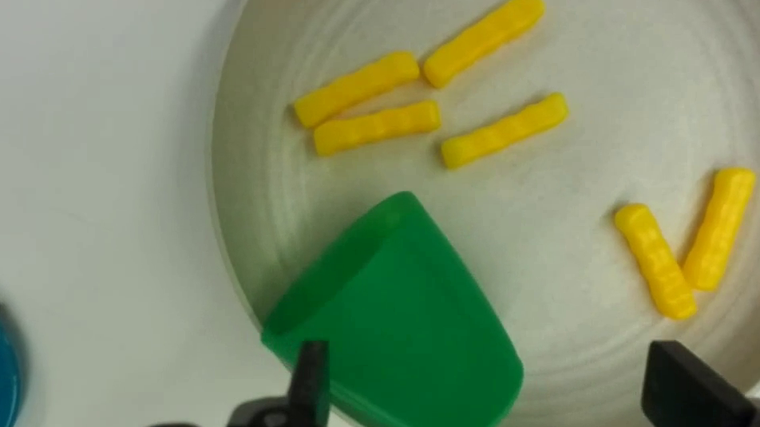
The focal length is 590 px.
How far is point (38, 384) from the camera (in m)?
0.269
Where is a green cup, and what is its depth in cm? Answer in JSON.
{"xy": [387, 298], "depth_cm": 19.2}
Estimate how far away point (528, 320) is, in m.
0.256
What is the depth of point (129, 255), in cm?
26.1
